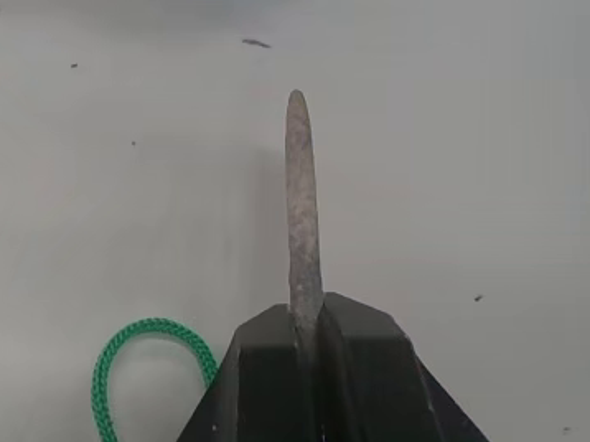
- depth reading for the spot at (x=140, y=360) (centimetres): 11.5
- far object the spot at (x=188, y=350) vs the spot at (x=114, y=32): spot at (x=114, y=32)
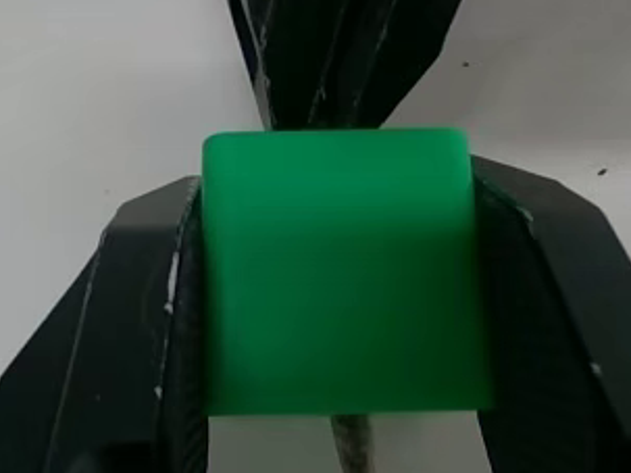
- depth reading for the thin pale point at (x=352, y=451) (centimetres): 9.0
